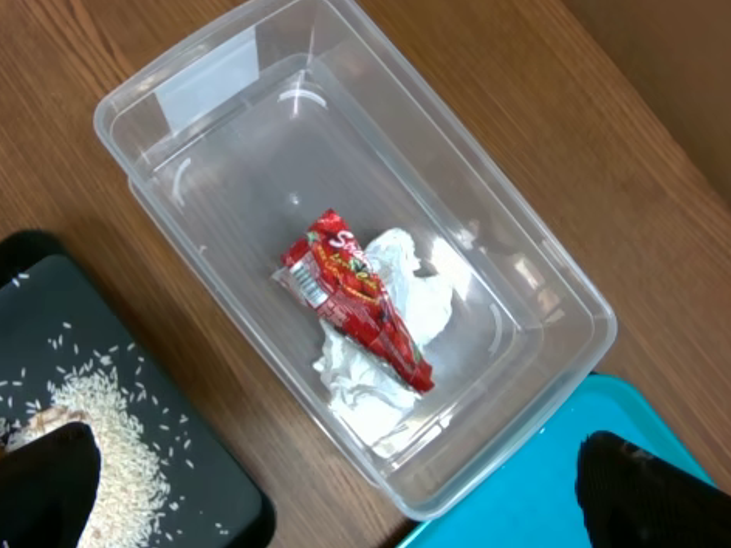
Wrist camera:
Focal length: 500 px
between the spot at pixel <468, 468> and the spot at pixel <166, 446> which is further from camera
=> I'd go with the spot at pixel <166, 446>.
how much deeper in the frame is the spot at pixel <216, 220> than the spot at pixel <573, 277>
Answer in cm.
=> My estimate is 5.9 centimeters.
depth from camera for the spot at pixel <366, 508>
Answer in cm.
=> Somewhere near 38.2 centimeters.
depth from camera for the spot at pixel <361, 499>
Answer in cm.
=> It's 38.2 centimeters away.
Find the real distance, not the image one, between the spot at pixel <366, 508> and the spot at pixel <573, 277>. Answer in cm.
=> I get 22.7 centimeters.
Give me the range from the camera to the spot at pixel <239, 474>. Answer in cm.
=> Estimated at 36.6 centimeters.
